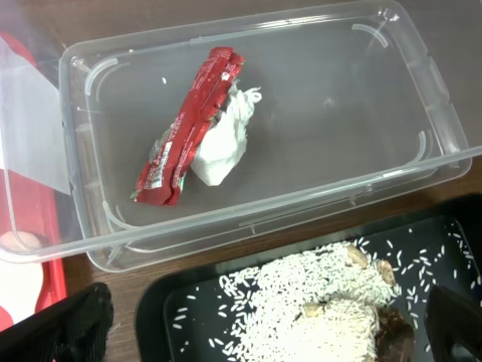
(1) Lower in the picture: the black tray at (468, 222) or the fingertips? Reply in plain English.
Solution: In the picture, the fingertips appear lower than the black tray at (468, 222).
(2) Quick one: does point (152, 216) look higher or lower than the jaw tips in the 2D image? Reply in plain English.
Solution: In the 2D image, point (152, 216) appears higher than the jaw tips.
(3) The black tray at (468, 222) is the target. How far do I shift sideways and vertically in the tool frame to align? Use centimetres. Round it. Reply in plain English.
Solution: The in-plane displacement from the gripper axis to the black tray at (468, 222) amounts to 16 cm right and 7 cm down.
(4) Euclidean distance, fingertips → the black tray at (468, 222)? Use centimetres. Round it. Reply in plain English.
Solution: Right now, the black tray is 23 cm from the gripper tips.
